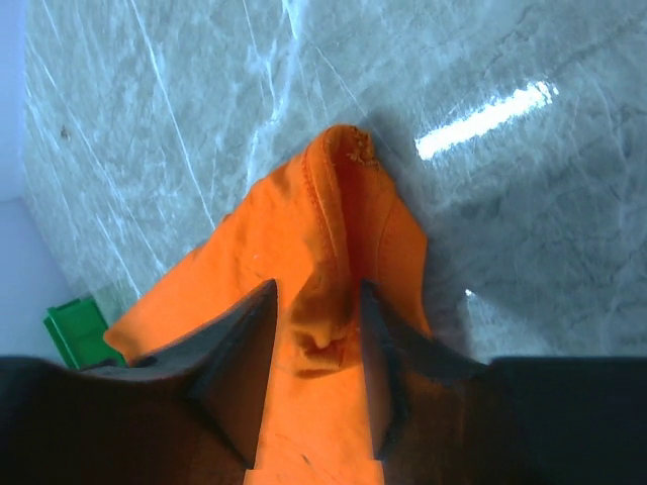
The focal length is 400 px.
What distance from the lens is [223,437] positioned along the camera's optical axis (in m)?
0.078

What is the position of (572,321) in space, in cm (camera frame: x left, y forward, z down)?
(-7.1, 11.6, 2.4)

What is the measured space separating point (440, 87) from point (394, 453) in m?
0.098

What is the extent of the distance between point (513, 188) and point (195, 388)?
0.097m

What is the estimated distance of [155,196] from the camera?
300 mm

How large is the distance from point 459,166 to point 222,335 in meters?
0.084

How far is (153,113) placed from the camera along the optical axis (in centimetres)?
25.1

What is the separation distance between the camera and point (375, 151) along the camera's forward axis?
142 millimetres

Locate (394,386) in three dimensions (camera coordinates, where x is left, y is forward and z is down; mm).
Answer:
(-10, 64, 24)

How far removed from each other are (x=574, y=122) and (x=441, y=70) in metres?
0.039

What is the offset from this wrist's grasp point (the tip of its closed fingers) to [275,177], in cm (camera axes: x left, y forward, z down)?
(1.8, 1.6, -4.5)

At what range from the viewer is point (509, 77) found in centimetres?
10.3

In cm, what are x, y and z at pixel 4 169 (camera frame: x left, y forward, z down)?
(53.8, 64.6, -11.7)

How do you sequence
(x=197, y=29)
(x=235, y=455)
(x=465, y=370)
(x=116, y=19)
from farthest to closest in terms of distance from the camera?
1. (x=116, y=19)
2. (x=197, y=29)
3. (x=235, y=455)
4. (x=465, y=370)

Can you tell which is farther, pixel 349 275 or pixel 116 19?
pixel 116 19

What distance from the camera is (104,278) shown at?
0.530 m

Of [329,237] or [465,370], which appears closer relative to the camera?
[465,370]

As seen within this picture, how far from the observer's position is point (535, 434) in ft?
0.098

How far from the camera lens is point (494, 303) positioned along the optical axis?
0.132 metres

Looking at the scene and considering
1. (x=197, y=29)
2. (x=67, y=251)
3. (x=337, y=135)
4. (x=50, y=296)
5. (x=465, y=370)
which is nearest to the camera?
(x=465, y=370)

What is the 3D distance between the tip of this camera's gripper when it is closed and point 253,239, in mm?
61

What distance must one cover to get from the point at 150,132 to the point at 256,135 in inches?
4.63

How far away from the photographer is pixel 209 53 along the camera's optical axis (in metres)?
0.187

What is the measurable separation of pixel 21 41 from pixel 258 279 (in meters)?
0.384

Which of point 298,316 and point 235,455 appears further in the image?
point 298,316

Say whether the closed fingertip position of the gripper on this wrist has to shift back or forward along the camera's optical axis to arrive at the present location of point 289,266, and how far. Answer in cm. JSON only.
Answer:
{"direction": "forward", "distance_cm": 3.2}

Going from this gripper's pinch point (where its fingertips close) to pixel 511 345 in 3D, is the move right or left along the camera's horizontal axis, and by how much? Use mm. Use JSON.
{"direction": "right", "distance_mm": 66}
